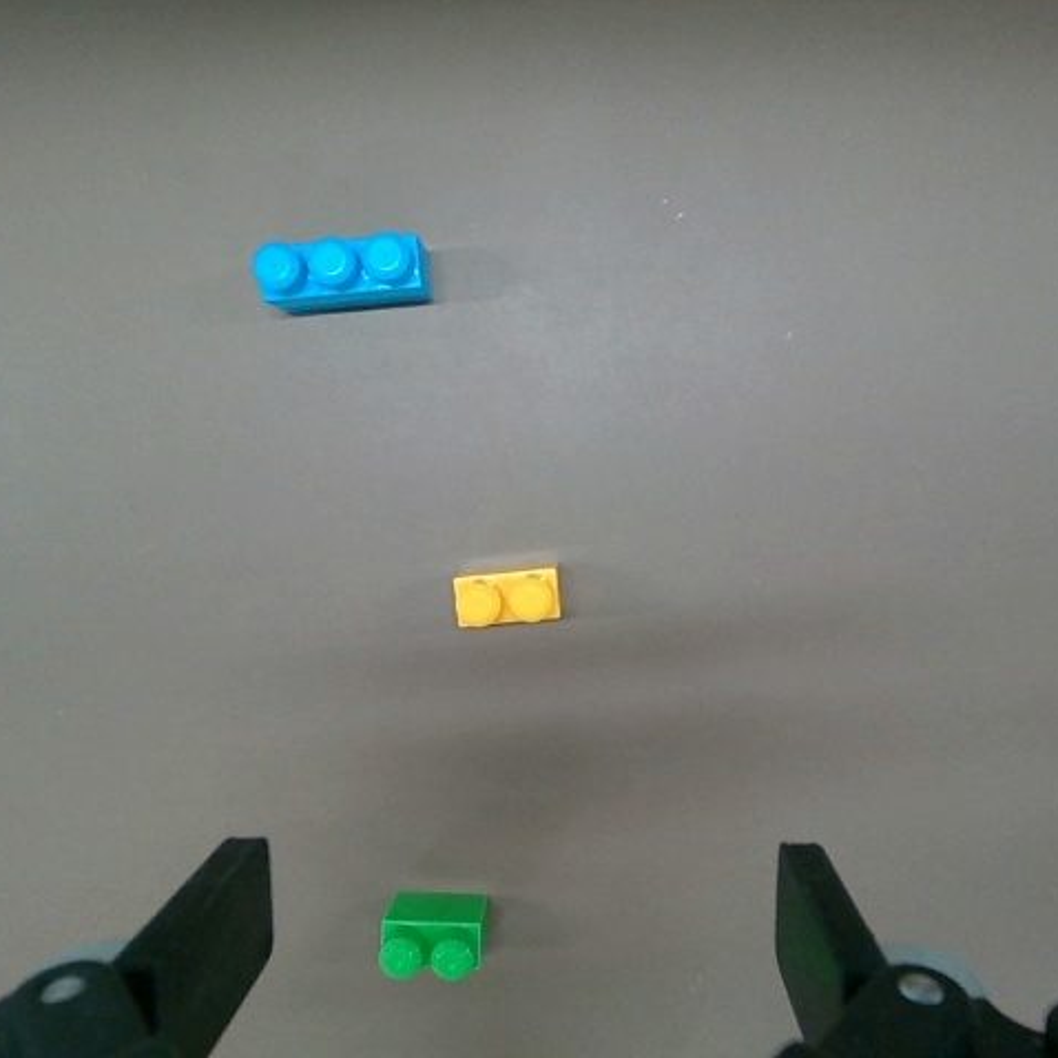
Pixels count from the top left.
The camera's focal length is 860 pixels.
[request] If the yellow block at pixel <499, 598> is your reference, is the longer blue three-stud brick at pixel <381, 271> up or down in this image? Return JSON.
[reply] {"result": "up"}
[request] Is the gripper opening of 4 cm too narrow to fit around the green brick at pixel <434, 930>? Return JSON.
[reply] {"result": true}
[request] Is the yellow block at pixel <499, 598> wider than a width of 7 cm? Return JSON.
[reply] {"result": false}
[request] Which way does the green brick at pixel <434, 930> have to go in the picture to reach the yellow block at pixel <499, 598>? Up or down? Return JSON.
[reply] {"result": "up"}
